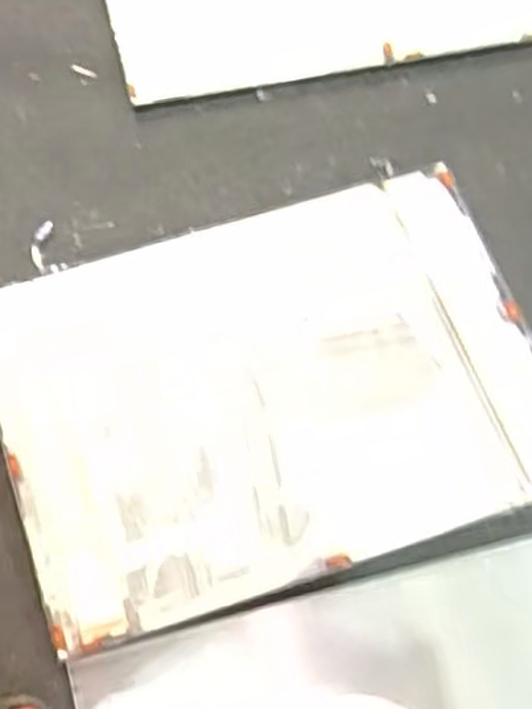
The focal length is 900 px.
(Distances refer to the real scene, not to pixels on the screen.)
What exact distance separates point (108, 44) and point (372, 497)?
89.8 centimetres

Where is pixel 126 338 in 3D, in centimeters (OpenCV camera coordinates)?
(-22.4, -2.6, 142.3)

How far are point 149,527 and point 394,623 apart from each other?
37.3 centimetres

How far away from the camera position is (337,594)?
137.8 cm

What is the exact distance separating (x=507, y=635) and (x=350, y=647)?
22.0 cm

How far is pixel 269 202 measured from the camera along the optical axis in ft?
4.996

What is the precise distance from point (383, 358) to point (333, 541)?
0.984ft

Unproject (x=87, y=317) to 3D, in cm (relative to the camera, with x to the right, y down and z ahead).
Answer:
(-28.6, -5.9, 141.9)

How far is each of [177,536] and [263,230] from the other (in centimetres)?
50.8

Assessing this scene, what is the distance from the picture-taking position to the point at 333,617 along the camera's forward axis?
4.525ft

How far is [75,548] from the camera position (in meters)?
1.319

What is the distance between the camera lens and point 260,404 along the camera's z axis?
144.0cm

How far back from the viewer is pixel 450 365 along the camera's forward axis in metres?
1.476

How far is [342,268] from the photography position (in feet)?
4.885

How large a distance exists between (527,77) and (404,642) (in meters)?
0.969

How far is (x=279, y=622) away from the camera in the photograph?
1.379 m

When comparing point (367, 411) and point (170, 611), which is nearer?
point (170, 611)

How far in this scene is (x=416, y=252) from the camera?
1505 millimetres

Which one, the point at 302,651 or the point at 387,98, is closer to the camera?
the point at 302,651

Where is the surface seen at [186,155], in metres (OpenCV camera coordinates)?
(-0.136, -0.343, 1.520)

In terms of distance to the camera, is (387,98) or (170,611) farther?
(387,98)
